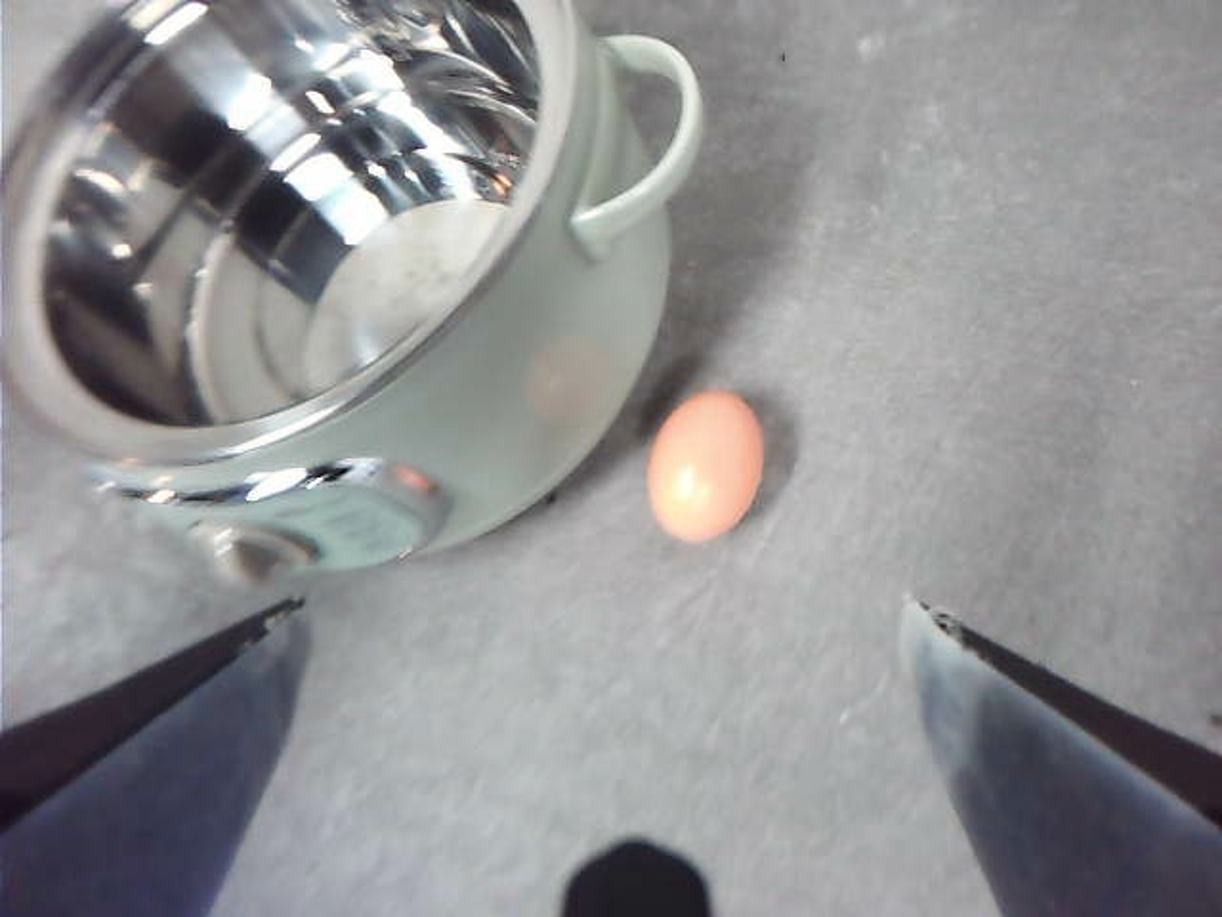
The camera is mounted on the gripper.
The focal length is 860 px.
Operator: Please tell me the depth of the egg at column 705, row 465 as seen from the camera. (Unit: inches) No need to be exact. Say it as you would aloud.
Robot: Twelve inches.
Operator: Exceeds 1 inch in width: the egg at column 705, row 465?
Robot: Yep.
